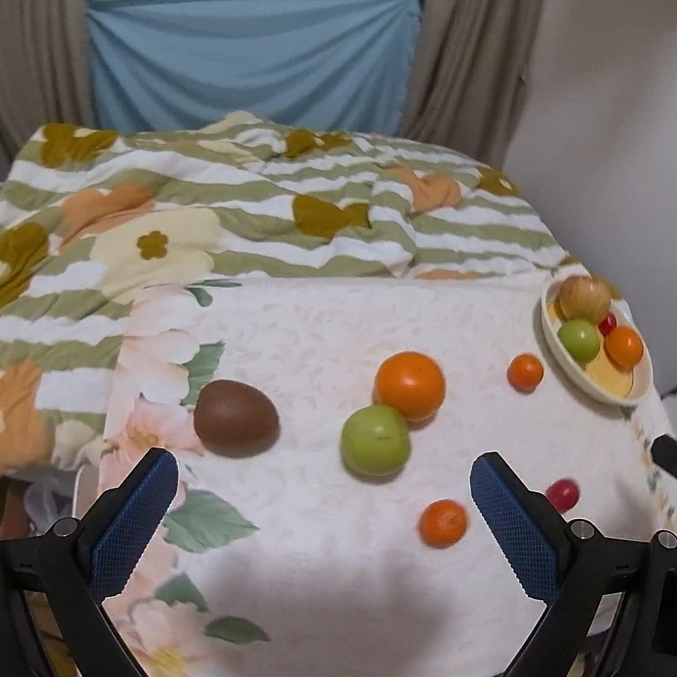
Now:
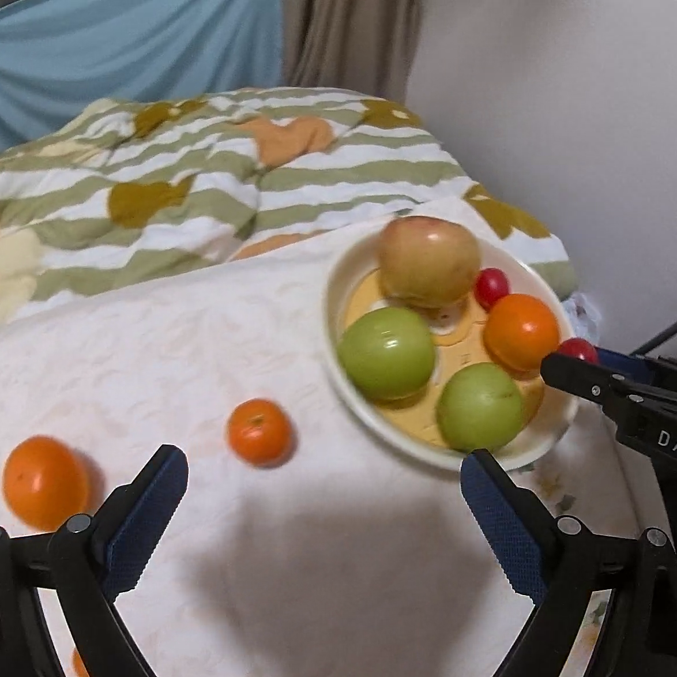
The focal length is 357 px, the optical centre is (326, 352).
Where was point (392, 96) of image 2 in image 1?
[493, 163]
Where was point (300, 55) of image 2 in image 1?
[421, 113]
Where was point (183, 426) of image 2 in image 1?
[478, 366]
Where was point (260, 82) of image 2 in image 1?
[380, 128]
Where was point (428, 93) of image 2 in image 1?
[525, 167]
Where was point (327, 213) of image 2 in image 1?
[472, 260]
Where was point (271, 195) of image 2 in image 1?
[422, 236]
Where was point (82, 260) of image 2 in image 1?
[264, 251]
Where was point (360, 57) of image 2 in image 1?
[469, 124]
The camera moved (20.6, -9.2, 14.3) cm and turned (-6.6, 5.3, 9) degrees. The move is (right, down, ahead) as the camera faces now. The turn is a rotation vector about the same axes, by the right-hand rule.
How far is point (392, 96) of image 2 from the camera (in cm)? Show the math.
Same point in image 1: (493, 163)
Lens distortion: too large to triangulate
Estimated depth: about 104.4 cm
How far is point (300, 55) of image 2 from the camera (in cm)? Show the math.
Same point in image 1: (421, 113)
Lens distortion: too large to triangulate
Estimated depth: about 93.3 cm
